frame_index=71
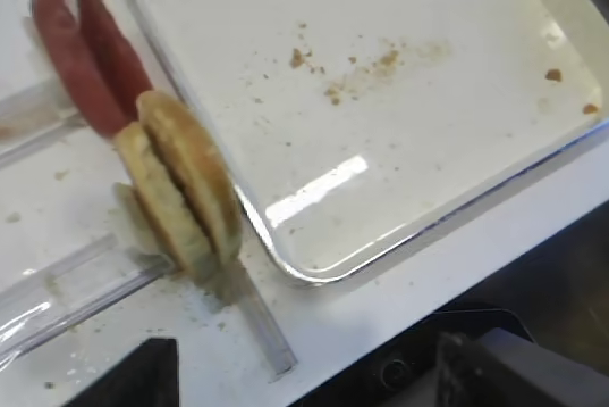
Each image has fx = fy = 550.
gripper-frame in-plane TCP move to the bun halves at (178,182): 0.055 meters to the left / 0.006 meters up
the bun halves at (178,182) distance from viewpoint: 0.248 meters
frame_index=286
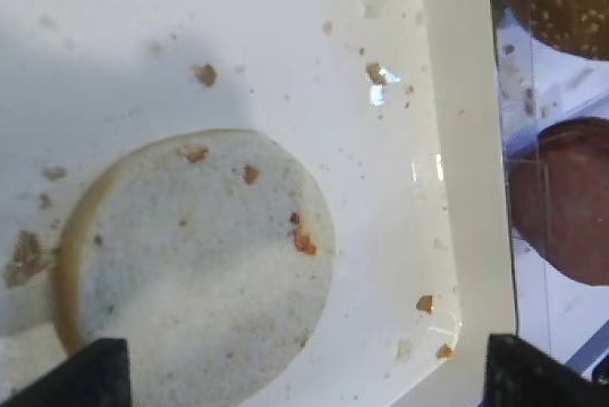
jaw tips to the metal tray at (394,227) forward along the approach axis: 0.114 meters
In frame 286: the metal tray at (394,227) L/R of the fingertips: right
